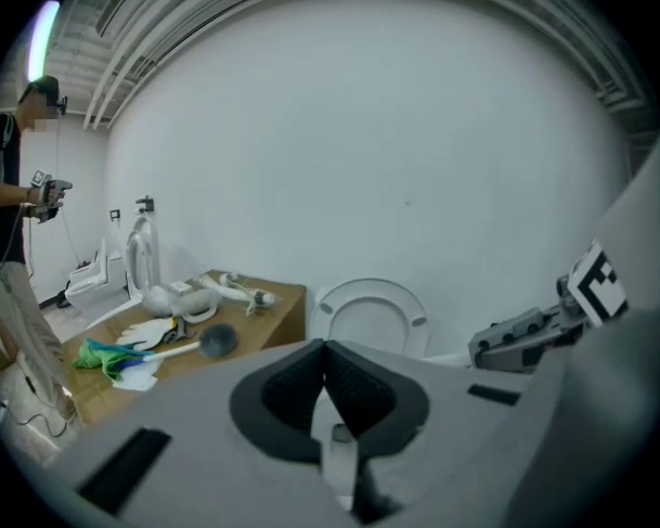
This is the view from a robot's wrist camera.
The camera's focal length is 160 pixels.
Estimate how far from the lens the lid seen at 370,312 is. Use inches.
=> 17.9 inches.
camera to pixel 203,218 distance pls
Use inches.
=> 29.6 inches.
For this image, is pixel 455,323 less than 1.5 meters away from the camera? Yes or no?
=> Yes.
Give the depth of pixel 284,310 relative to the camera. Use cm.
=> 55.4 centimeters.
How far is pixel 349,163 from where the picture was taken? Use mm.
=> 550 millimeters.
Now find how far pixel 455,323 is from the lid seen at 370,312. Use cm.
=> 51.5 centimeters.
